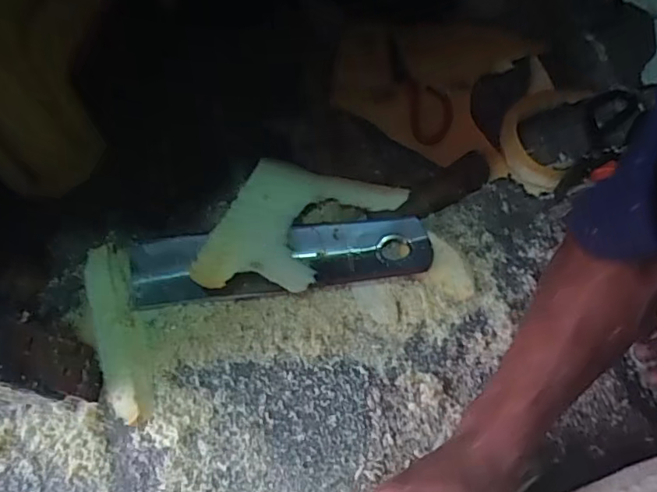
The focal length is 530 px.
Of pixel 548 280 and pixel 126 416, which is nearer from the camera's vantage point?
pixel 548 280

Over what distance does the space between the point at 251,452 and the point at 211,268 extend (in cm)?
17.4

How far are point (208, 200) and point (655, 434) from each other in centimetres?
50.2

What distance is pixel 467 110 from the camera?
60.6cm

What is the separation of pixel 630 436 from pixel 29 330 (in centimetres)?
51.7

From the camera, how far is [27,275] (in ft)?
1.839

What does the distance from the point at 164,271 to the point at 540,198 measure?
16.14 inches

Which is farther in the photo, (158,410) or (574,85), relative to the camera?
(574,85)

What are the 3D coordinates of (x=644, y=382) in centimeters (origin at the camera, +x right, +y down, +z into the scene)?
(28.7, 12.5, 48.4)

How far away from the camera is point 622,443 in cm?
47.4

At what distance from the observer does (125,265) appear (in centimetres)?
55.6

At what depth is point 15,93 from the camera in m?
0.526

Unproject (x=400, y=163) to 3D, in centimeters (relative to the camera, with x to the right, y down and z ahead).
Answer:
(8.1, -9.3, 60.2)

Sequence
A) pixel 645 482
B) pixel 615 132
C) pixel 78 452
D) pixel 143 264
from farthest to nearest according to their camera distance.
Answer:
pixel 615 132
pixel 143 264
pixel 78 452
pixel 645 482

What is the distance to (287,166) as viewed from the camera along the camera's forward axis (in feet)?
1.984

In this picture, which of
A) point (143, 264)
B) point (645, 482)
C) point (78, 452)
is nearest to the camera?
point (645, 482)

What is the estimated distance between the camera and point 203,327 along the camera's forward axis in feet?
1.741

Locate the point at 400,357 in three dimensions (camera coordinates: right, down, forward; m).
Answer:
(0.070, 0.108, 0.515)

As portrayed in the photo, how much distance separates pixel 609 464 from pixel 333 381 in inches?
9.93

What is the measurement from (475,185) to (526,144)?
9.0 cm

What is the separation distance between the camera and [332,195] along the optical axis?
1.900ft

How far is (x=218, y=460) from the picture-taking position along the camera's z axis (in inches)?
18.89

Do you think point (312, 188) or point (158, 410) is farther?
point (312, 188)
